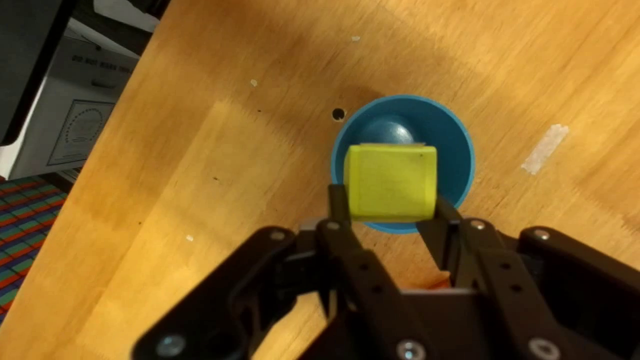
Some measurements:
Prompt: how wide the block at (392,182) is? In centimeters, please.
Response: 3.8 centimeters

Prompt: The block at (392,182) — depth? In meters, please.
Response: 0.151 meters

